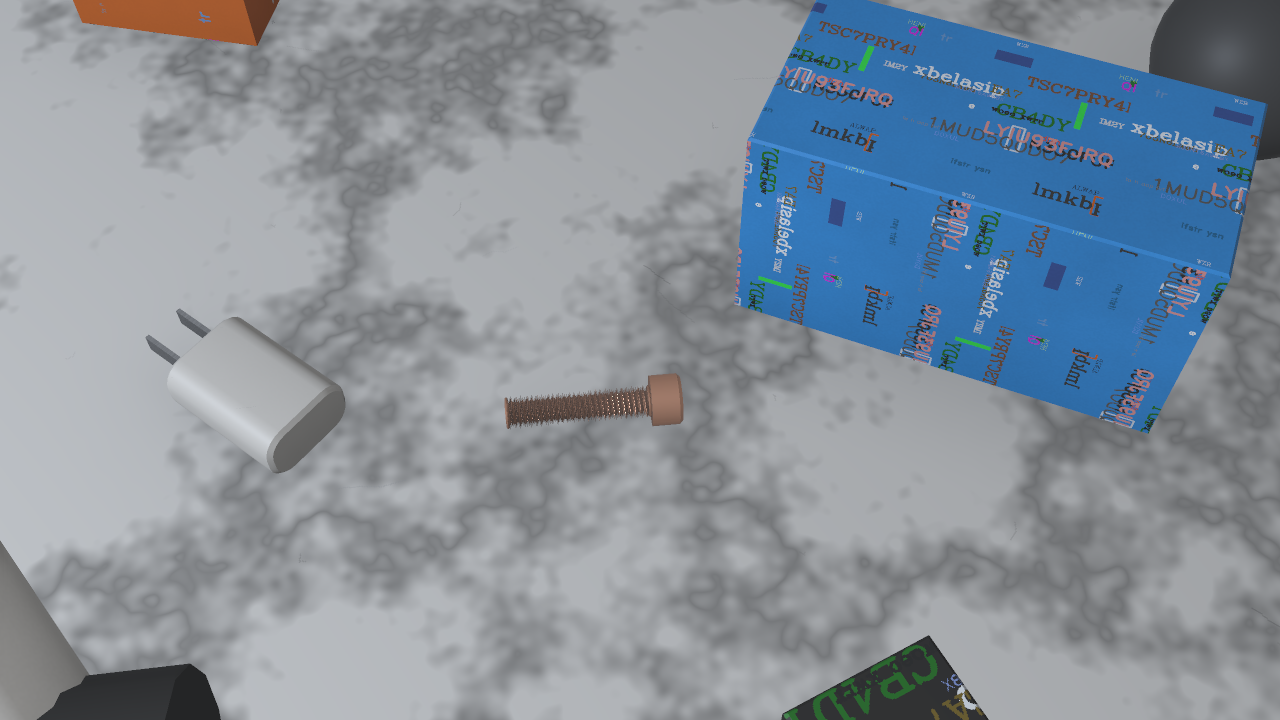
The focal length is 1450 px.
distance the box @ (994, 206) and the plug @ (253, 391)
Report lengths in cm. 21.9 centimetres.
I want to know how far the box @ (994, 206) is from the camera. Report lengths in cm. 39.1 centimetres.
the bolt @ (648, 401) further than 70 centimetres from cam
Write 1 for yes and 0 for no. 0
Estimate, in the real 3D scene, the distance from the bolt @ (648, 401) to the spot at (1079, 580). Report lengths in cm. 13.5 centimetres.
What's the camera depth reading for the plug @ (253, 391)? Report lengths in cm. 42.8 centimetres.
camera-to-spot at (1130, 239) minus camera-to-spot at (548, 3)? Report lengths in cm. -16.8 centimetres.
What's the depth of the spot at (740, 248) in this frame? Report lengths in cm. 44.5 centimetres.
